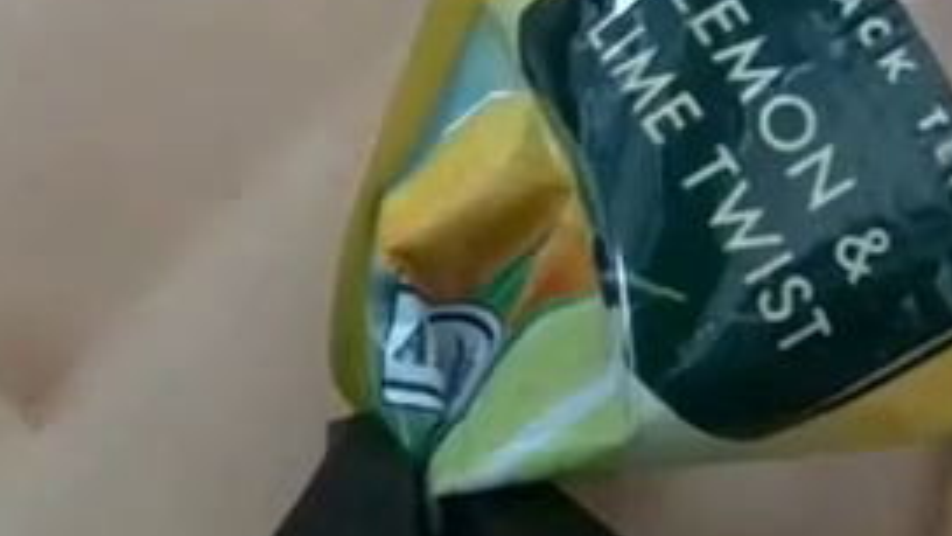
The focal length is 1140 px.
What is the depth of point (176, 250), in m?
0.106
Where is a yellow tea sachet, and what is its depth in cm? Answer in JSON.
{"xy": [694, 131], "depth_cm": 8.1}
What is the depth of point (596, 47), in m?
0.084
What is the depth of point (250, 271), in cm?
10.6
